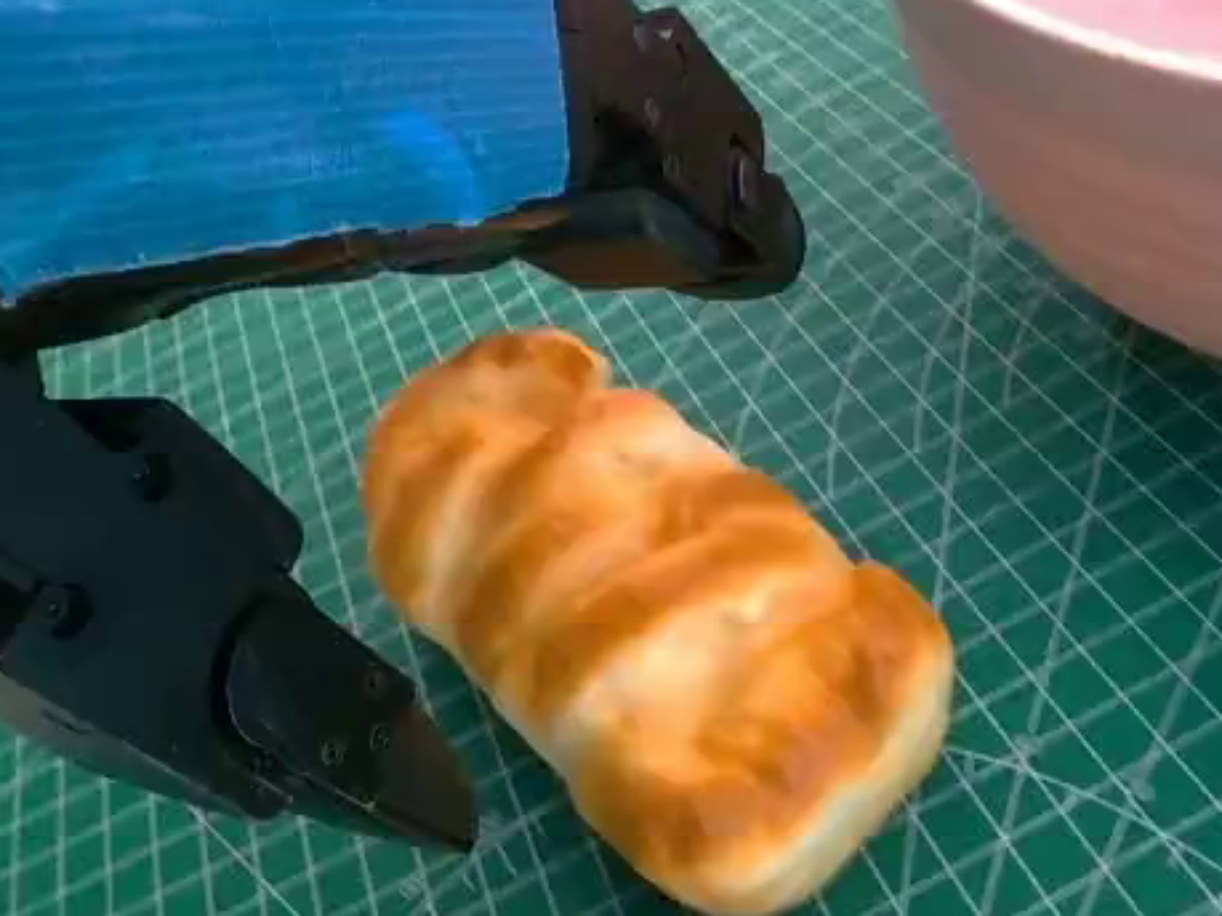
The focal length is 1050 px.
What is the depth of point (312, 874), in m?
0.184
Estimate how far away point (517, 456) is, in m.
0.180
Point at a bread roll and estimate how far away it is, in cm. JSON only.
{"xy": [656, 613], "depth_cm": 15.2}
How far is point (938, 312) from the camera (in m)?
0.225
